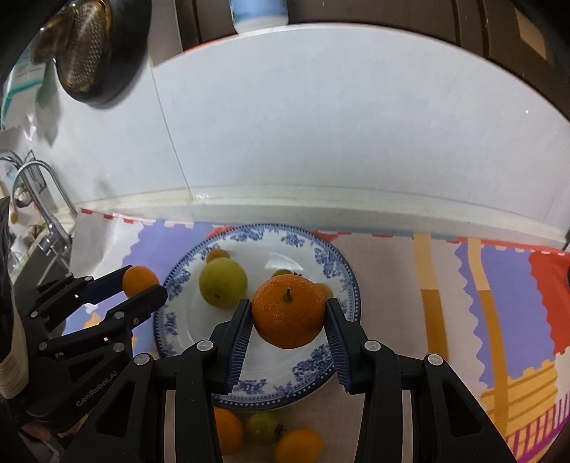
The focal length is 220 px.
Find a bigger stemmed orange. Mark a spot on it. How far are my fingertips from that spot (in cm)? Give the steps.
Where the fingertips would meet: at (290, 305), depth ≈ 12.9 cm
Bigger stemmed orange: at (288, 312), depth ≈ 9.5 cm
Forward = object depth - fingertip depth = 9.5 - 12.9 = -3.4 cm
Right of the fingertips ≈ -0.1 cm
Down from the fingertips ≈ -0.7 cm
Distance = √(forward² + right² + down²) = √((-3.4)² + (-0.1)² + (-0.7)²) = 3.5 cm
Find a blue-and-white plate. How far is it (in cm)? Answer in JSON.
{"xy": [341, 270], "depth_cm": 22.4}
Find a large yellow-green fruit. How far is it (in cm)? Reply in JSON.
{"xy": [223, 281], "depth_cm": 19.4}
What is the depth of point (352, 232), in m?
0.26
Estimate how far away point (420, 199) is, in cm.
22.8
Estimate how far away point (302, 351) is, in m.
0.17
